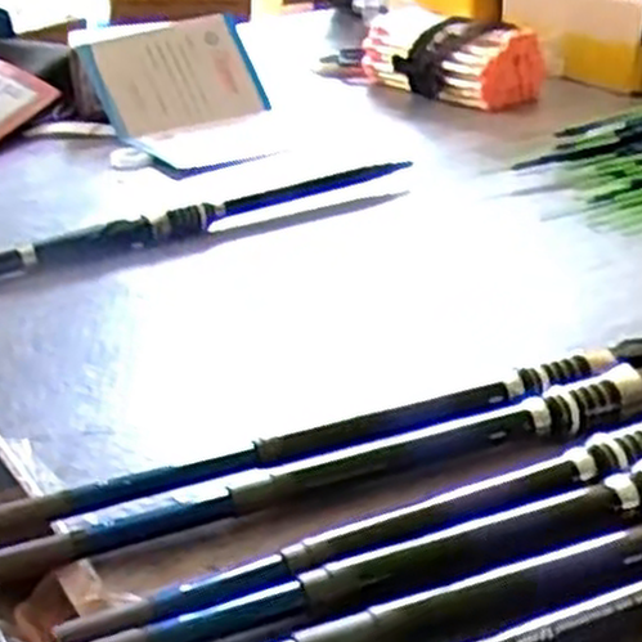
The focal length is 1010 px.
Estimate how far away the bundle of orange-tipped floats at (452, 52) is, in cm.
125.6
